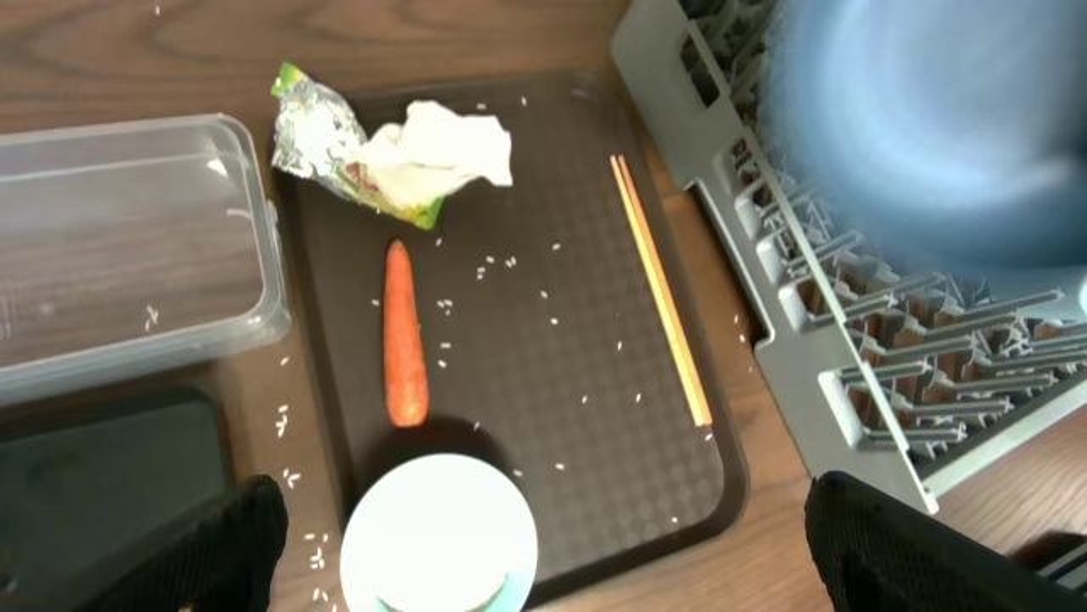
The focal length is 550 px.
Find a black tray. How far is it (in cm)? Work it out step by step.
Pixel: (632, 481)
Edges: (318, 387), (681, 276)
Span in pixels = √((681 - 318)² + (387 - 276)²) = 380 px
Real span ≈ 29.9 cm
Distance from the camera = focal length × real span / span in pixels = 550 × 29.9 / 380 = 43.3 cm
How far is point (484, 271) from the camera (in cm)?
43.7
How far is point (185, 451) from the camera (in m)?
0.361
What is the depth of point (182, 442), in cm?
36.1
